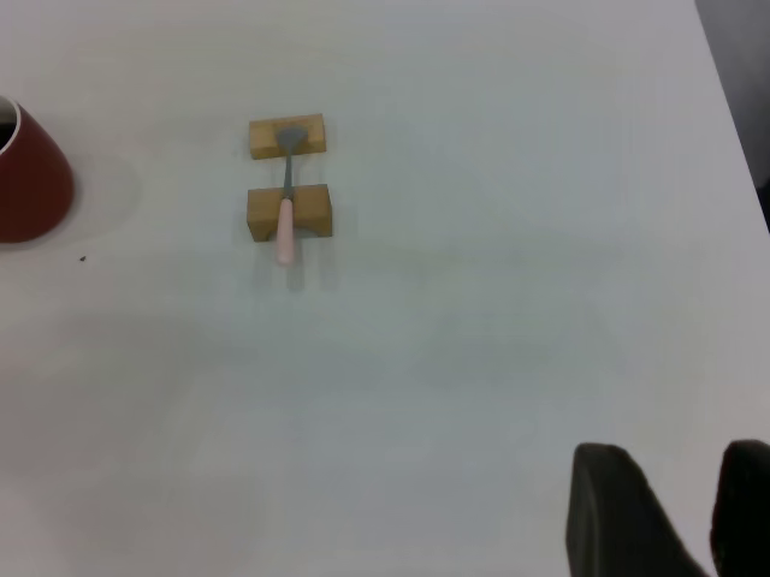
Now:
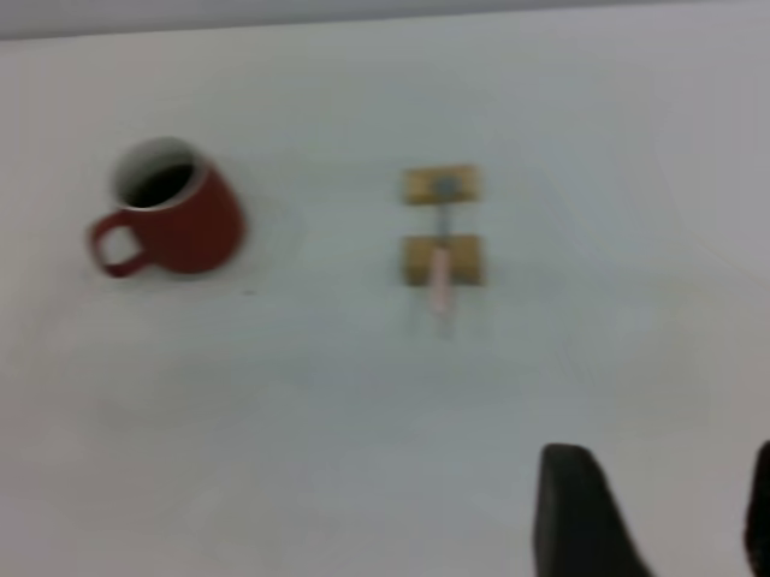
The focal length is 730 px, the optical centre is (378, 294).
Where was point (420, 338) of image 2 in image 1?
[271, 293]
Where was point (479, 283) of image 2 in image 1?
[328, 233]
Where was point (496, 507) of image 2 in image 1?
[354, 453]
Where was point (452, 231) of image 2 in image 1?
[299, 183]
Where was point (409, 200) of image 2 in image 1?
[253, 153]
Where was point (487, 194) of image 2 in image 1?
[333, 144]
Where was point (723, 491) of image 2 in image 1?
[566, 414]
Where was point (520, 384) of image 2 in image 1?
[373, 330]
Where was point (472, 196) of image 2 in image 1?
[317, 146]
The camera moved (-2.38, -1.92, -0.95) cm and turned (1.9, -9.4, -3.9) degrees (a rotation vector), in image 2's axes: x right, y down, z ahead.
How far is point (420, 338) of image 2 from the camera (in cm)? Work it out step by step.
Same point in image 1: (271, 293)
Lens distortion: small
With the camera's turn undone = (271, 293) rotated by (-1.9, 9.4, 3.9) degrees = (391, 314)
Disparity in x = 391 - 420 = -29 px
Pixels from centre = 391 - 378 = 13 px
Depth = (focal length · move right - pixels from centre · move ahead) / disparity = (730 · (-2.38) - 13 · (-0.95)) / (-29) = (-1737.4 - (-12.35)) / (-29) = -1725.05 / (-29) = 59.5 cm
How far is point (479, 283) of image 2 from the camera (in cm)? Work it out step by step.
Same point in image 1: (328, 233)
Lens distortion: small
With the camera's turn undone = (328, 233) rotated by (-1.9, 9.4, 3.9) degrees = (451, 258)
Disparity in x = 451 - 479 = -28 px
Pixels from centre = 451 - 378 = 73 px
Depth = (focal length · move right - pixels from centre · move ahead) / disparity = (730 · (-2.38) - 73 · (-0.95)) / (-28) = (-1737.4 - (-69.35)) / (-28) = -1668.05 / (-28) = 59.6 cm
